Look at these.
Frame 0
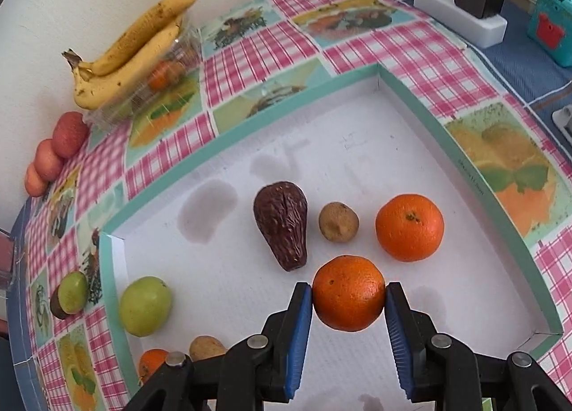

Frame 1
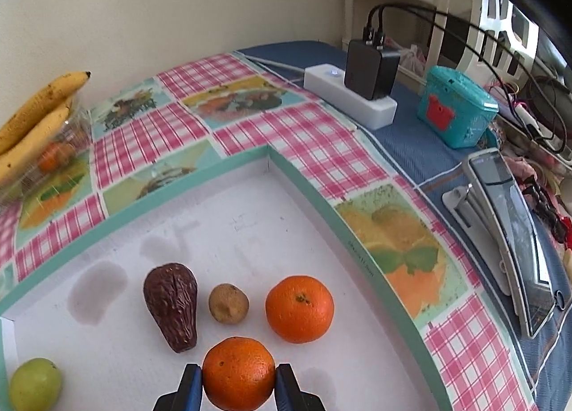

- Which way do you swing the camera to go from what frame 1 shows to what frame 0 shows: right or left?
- Left
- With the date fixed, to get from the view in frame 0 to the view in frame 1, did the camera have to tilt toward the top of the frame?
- Yes
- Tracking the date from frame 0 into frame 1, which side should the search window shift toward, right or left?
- Left
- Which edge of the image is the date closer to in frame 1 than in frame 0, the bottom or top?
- Bottom
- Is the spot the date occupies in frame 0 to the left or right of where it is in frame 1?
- Right
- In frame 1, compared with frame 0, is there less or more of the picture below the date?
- Less
